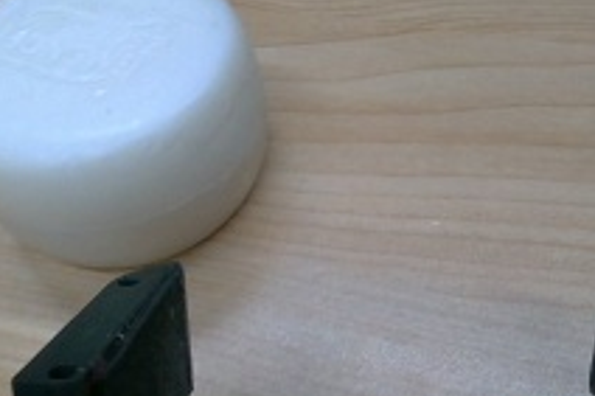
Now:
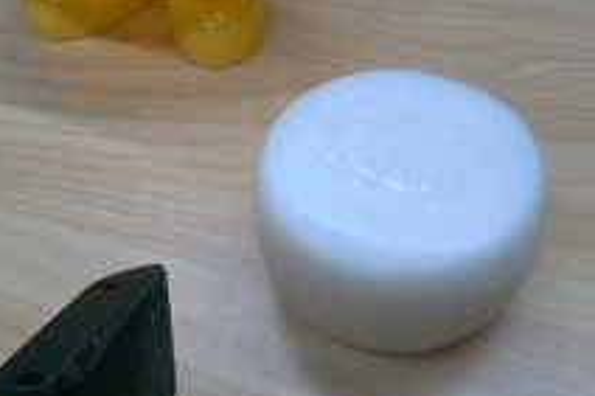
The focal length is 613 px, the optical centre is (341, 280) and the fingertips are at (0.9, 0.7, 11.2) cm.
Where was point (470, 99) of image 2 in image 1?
out of view
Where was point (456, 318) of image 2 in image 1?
[153, 213]
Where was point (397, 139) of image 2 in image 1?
[80, 29]
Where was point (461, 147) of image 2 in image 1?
[146, 30]
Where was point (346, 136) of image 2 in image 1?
[25, 32]
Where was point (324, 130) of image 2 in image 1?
[1, 29]
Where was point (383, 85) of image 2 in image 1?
out of view
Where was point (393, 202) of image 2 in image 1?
[63, 93]
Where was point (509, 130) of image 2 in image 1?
[203, 9]
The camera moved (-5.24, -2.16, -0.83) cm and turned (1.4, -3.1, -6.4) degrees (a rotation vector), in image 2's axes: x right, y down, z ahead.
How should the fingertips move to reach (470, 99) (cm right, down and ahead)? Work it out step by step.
Same point in image 1: out of view, so can't triangulate
Depth ≈ 14.1 cm
Right of the camera = (x − centre x) × depth / focal length = (470 − 341) × 14.1 / 613 = 3.0 cm
Down from the camera = (y − centre y) × depth / focal length = (99 − 280) × 14.1 / 613 = -4.2 cm
Offset = (right, down, depth) − fingertips = (3.0, -4.2, 14.1) − (0.9, 0.7, 11.2) = (2.1, -4.9, 2.9) cm
If I closed now, would that point be between the fingertips? no
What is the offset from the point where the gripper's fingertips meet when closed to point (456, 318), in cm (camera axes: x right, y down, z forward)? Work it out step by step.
Same point in image 1: (153, 213)
Lens distortion: small
With the camera's turn undone = (153, 213) rotated by (-1.4, 3.1, 6.4) degrees = (197, 211)
Shift in x = 197 − 456 = -259 px
Pixels from centre = 197 − 341 = -144 px
Depth = (focal length × move right − pixels from centre × move ahead) / shift = (613 × (-5.24) − (-144) × (-0.83)) / (-259) = (-3212.12 − 119.52) / (-259) = -3331.64 / (-259) = 12.9 cm
Right of the camera = (x − centre x) × depth / focal length = (456 − 341) × 12.9 / 613 = 2.4 cm
Down from the camera = (y − centre y) × depth / focal length = (318 − 280) × 12.9 / 613 = 0.8 cm
Offset = (right, down, depth) − fingertips = (2.4, 0.8, 12.9) − (0.9, 0.7, 11.2) = (1.5, 0.1, 1.7) cm
If I closed now, would that point be between the fingertips? no
